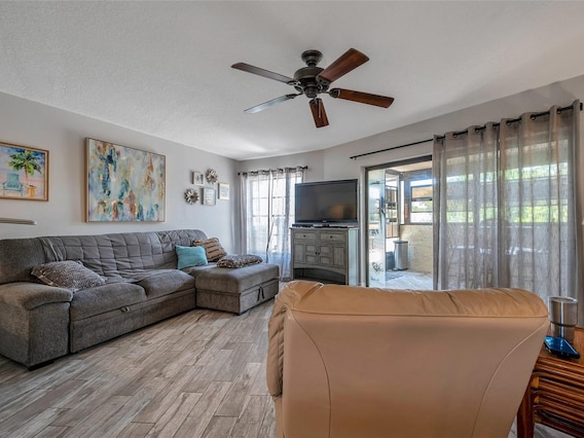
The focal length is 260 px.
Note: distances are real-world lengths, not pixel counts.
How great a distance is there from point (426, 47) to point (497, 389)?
214cm

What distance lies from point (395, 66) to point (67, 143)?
11.9 feet

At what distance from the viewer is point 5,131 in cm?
263

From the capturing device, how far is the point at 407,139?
11.9ft

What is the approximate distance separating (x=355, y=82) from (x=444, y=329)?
2324mm

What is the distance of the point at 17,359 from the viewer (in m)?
2.07

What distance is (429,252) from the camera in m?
4.17

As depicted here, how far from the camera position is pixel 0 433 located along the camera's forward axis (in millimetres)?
1446

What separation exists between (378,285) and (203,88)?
147 inches

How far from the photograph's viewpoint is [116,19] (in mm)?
1682

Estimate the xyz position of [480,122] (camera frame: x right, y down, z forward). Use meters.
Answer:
(2.06, -1.05, 2.90)

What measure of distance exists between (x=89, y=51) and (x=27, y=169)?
5.37 ft

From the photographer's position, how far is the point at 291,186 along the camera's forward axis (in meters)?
5.04

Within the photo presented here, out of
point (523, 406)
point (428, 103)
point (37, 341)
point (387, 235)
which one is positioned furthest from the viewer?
point (387, 235)

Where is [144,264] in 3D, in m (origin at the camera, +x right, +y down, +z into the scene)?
(-1.98, 0.62, 3.54)

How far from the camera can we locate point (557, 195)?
235cm

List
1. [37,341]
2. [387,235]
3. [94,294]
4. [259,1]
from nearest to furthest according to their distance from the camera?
[259,1] < [37,341] < [94,294] < [387,235]

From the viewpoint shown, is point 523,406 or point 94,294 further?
point 94,294

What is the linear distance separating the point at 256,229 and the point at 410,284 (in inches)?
117

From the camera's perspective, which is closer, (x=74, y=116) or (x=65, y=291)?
(x=65, y=291)

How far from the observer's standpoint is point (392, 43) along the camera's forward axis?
1903 mm

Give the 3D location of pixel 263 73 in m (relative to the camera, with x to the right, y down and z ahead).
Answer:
(-0.20, -1.01, 1.84)

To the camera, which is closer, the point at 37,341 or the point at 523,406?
the point at 523,406
